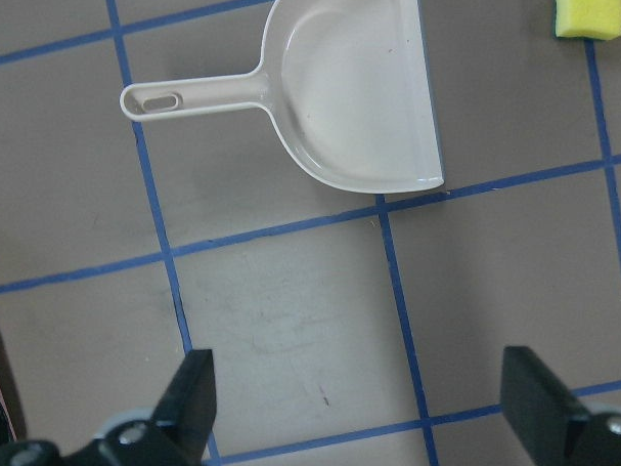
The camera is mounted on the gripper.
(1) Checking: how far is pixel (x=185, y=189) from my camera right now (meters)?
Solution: Roughly 0.517 m.
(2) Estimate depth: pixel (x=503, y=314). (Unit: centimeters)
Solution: About 50.3 cm from the camera.
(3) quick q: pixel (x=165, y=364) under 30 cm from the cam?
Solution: No
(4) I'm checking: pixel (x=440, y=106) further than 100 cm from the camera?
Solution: No
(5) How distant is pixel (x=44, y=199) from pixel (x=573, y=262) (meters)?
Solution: I get 0.571 m.
